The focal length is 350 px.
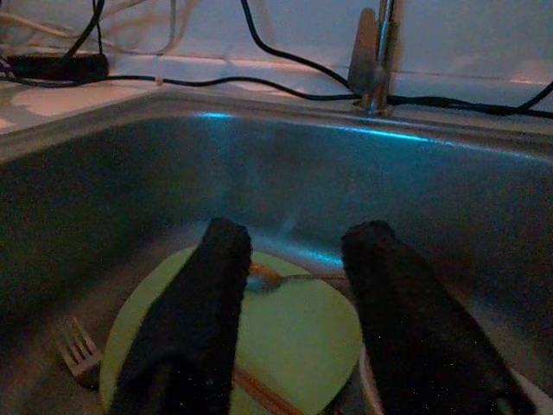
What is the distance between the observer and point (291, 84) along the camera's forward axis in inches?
16.96

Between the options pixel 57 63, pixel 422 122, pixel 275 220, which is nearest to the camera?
pixel 422 122

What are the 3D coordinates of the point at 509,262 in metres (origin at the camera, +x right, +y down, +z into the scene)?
(0.207, 0.053, 0.306)

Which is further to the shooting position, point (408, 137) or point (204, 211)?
point (204, 211)

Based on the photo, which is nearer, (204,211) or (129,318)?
(129,318)

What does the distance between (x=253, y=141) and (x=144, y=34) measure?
259mm

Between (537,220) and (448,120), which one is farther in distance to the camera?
(448,120)

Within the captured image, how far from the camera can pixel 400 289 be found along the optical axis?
0.07m

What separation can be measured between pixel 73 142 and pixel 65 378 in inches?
8.07

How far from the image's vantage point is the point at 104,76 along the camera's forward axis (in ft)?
1.69

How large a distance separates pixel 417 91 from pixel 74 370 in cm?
43.8

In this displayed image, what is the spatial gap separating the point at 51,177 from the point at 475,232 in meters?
0.39

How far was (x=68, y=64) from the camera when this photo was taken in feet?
1.64

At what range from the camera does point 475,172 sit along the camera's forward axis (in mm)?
307

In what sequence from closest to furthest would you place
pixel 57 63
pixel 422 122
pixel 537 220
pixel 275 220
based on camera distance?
pixel 537 220, pixel 422 122, pixel 275 220, pixel 57 63

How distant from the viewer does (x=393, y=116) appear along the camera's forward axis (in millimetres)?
365

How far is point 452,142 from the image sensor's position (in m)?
0.31

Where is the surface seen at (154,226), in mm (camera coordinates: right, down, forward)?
(-145, 27, 403)

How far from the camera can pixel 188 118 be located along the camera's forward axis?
1.273 feet

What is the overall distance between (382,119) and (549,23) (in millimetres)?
175

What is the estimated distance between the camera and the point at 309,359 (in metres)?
0.29

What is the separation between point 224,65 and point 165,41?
0.10m

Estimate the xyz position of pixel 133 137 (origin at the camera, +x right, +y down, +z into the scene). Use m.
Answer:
(-0.154, -0.070, 0.364)
